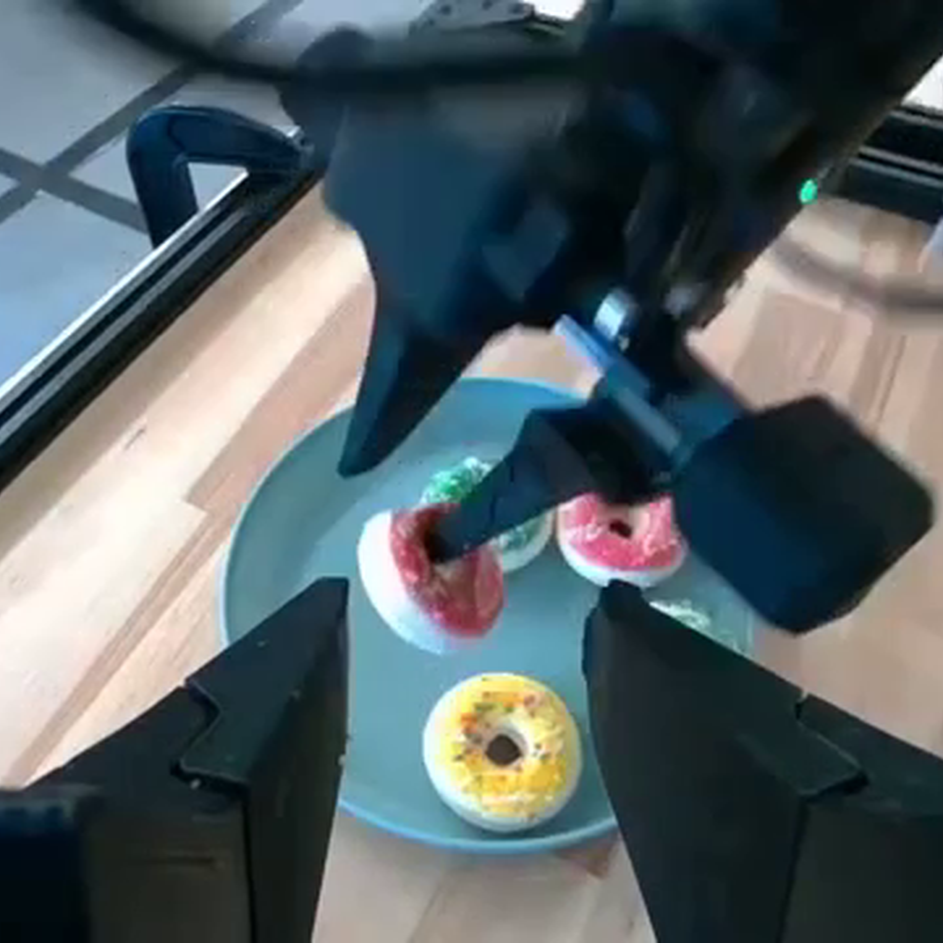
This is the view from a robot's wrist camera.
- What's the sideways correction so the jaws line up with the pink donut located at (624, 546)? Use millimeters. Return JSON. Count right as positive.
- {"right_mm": 70}
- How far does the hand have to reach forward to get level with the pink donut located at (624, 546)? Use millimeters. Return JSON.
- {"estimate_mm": 186}
